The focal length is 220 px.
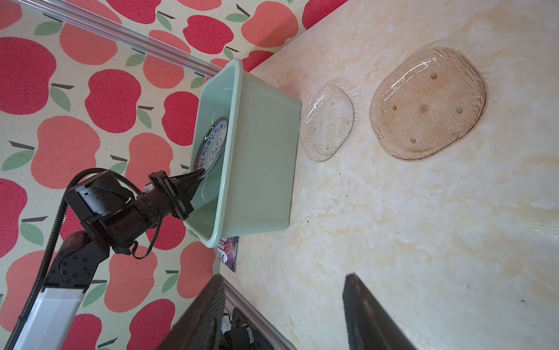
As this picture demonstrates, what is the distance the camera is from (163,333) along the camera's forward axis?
800 mm

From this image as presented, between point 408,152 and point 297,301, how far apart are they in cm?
36.8

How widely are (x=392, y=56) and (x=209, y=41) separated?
1.882ft

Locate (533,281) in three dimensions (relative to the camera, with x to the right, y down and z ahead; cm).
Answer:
(25.9, 10.1, 23.1)

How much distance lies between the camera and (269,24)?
594mm

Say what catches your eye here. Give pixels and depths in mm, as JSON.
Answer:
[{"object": "amber plate", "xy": [427, 104], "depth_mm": 323}]

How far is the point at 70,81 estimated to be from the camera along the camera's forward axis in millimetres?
628

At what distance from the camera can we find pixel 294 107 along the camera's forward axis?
21.25 inches

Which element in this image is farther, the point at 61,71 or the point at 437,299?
the point at 61,71

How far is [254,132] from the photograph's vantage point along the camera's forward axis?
46.5cm

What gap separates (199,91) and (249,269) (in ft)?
2.049

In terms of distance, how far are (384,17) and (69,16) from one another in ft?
2.688

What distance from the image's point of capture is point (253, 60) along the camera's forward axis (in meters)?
0.774

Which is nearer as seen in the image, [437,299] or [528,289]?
[528,289]

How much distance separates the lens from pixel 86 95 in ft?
2.135

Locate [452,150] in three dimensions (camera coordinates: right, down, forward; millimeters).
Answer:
(231, -31, 293)

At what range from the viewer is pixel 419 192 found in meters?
0.323

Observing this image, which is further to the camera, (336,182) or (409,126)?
(336,182)
